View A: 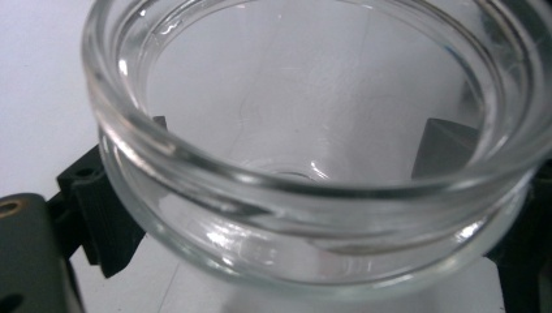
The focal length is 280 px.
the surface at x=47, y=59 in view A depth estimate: 0.26 m
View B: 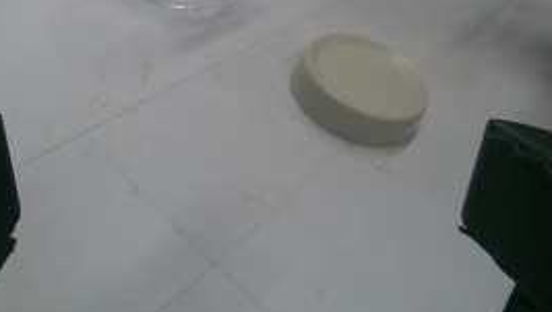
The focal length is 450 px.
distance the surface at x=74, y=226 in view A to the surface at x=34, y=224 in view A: 0.01 m
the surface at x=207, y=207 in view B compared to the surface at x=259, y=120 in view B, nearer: the surface at x=207, y=207 in view B
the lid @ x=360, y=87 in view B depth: 0.28 m
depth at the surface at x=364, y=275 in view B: 0.21 m
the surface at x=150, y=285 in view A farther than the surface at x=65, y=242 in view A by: 0.10 m
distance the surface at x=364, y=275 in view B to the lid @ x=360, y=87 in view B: 0.11 m
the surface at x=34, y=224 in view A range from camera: 0.06 m
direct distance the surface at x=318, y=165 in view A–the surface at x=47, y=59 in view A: 0.27 m
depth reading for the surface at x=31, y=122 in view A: 0.22 m
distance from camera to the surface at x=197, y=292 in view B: 0.18 m
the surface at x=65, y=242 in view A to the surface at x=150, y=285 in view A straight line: 0.12 m
